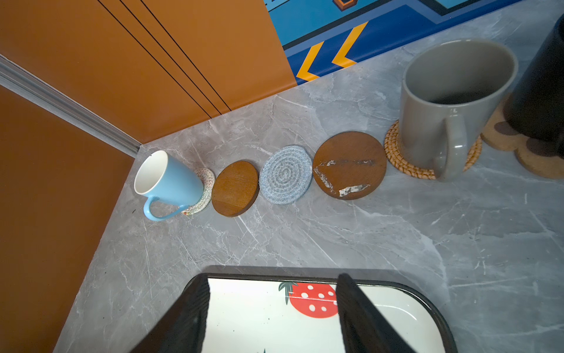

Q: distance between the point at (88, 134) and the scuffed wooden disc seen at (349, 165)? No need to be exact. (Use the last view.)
76 cm.
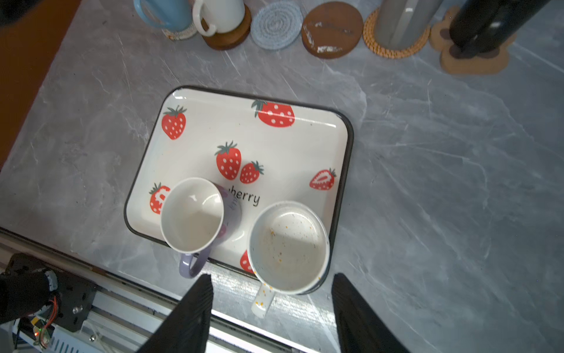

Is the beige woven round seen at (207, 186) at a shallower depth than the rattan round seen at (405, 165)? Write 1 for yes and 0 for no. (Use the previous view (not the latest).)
0
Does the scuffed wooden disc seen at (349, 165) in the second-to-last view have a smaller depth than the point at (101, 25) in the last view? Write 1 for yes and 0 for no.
1
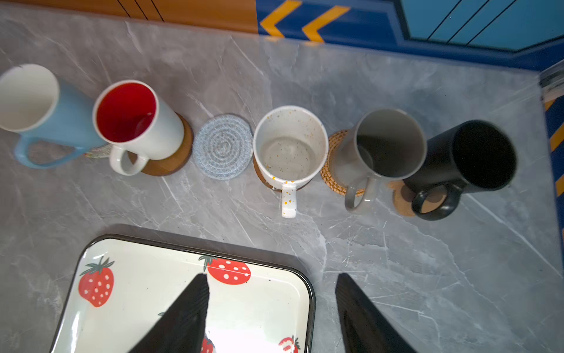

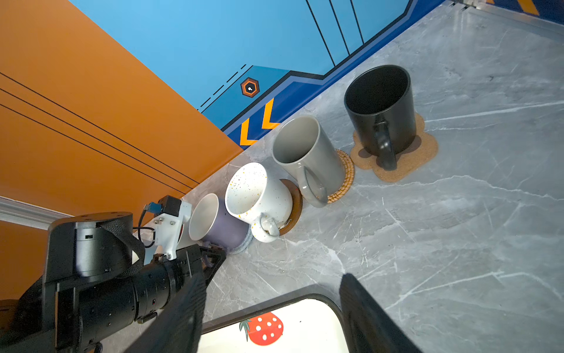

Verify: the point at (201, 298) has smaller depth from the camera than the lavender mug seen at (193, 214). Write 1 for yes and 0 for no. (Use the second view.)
1
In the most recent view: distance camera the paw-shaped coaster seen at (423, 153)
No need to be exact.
28 cm.
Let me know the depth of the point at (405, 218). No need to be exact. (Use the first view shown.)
25 cm.
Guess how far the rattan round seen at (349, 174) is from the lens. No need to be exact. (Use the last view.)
34 cm.
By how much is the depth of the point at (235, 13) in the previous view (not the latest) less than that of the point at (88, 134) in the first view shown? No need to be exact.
23 cm.
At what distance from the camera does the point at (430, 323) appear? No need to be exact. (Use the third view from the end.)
26 cm.
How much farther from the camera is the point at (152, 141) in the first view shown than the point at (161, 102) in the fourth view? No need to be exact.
19 cm.
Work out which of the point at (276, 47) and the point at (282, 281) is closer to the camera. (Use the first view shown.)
The point at (282, 281).
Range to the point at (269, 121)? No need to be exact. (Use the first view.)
45 cm.
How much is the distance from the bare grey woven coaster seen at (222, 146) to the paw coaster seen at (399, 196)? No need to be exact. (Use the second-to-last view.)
30 cm.
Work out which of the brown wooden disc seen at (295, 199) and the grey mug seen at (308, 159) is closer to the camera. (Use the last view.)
The grey mug.
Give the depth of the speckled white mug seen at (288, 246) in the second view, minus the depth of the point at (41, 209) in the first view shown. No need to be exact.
-19 cm.
